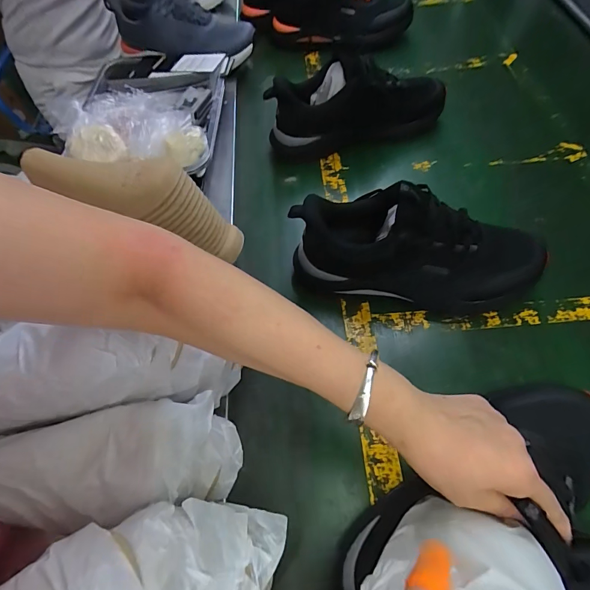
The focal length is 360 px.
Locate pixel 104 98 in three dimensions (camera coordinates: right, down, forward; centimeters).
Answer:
(-35.5, -36.5, 67.3)

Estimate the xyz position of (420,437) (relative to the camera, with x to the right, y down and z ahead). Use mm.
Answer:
(85, 96, 243)

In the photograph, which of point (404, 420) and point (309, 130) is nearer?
point (404, 420)

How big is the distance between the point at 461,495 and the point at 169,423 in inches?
9.08

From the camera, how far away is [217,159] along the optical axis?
625 millimetres

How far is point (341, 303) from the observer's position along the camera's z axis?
1.672 ft

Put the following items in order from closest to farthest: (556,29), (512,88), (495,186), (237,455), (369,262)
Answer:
1. (237,455)
2. (369,262)
3. (495,186)
4. (512,88)
5. (556,29)

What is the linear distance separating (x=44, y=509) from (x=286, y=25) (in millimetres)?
954

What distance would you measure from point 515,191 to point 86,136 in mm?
704

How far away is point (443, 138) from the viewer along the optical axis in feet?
2.078

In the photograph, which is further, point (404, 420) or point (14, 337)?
point (14, 337)

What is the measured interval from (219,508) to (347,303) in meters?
0.300

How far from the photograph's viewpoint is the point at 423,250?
1.366 ft

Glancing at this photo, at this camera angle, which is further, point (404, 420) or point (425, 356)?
point (425, 356)

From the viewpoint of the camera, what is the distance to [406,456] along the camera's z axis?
9.83 inches

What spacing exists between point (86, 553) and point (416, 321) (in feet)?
1.361

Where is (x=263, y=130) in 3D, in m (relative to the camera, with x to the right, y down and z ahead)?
(-0.064, -0.335, 0.735)

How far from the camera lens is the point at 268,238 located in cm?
64.2

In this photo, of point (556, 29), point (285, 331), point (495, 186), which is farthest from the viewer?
point (556, 29)

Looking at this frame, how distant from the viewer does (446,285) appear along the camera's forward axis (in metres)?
0.454

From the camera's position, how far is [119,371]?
29.5 centimetres

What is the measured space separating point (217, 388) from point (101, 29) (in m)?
0.955

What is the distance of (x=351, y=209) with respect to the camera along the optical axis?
45.4 cm
